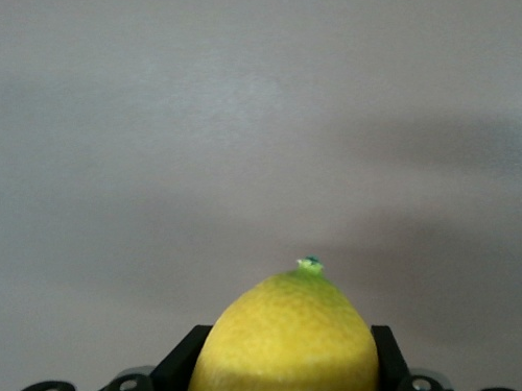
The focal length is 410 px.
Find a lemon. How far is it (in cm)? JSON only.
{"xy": [286, 371], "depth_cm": 10.8}
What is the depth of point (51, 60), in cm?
27.1
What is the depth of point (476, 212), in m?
0.265
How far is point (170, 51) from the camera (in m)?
0.263
